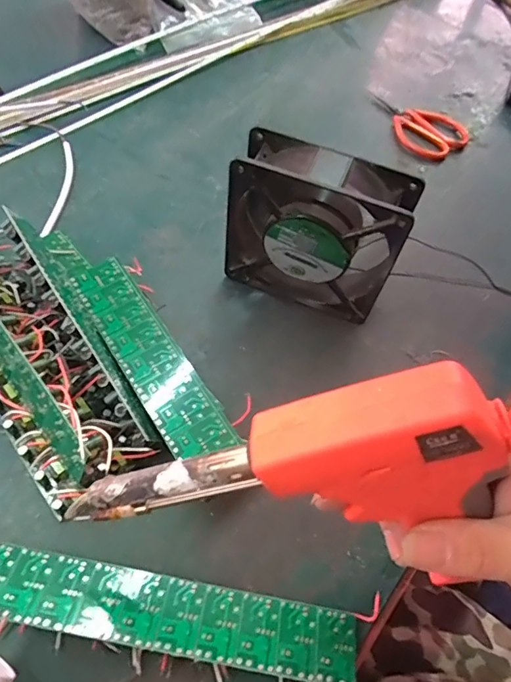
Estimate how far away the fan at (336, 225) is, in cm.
35.6
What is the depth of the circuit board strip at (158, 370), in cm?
33.5
